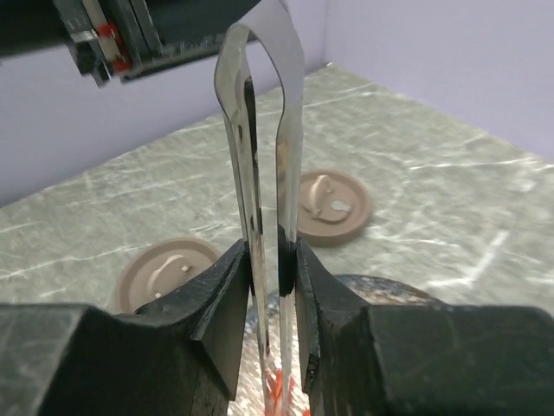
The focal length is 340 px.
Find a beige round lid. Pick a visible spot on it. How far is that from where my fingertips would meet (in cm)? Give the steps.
Where the fingertips would meet: pixel (271, 248), depth ~ 14.9 cm
Beige round lid: pixel (171, 262), depth ~ 36.3 cm
Ahead = object depth - fingertip depth = 36.3 - 14.9 = 21.4 cm
Right of the fingertips ~ -11.4 cm
Down from the fingertips ~ 4.1 cm
Straight-line distance = sqrt(ahead**2 + right**2 + down**2) = sqrt(21.4**2 + (-11.4)**2 + 4.1**2) = 24.6 cm
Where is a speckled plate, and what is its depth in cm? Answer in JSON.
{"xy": [379, 290], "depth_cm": 33.3}
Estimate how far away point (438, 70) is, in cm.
55.8
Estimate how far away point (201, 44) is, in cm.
14.7
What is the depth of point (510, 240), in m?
0.388
